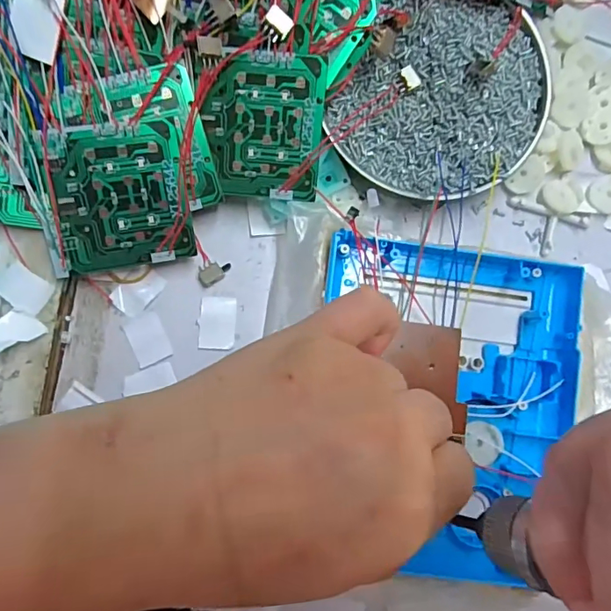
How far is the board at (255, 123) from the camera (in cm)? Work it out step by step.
Endpoints: (263, 51), (263, 196)
True size: about 7.6 cm
Size in pixels = 196 - 51 = 145 px
Focal length: about 490 px
Depth = focal length * true size / size in pixels = 490 * 7.6 / 145 = 25.7 cm
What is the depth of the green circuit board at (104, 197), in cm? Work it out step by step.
Endpoints: (109, 123), (109, 270)
True size: about 7.6 cm
Size in pixels = 270 - 123 = 147 px
Depth = focal length * true size / size in pixels = 490 * 7.6 / 147 = 25.3 cm
